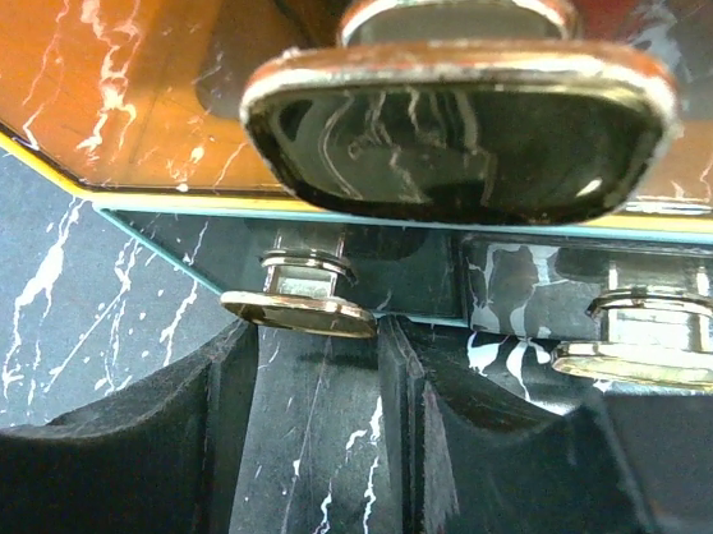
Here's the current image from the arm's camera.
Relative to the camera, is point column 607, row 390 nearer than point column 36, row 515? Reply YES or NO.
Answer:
NO.
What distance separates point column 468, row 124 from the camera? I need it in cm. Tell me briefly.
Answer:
4.4 centimetres.
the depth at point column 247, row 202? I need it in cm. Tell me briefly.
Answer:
Estimated at 9.4 centimetres.
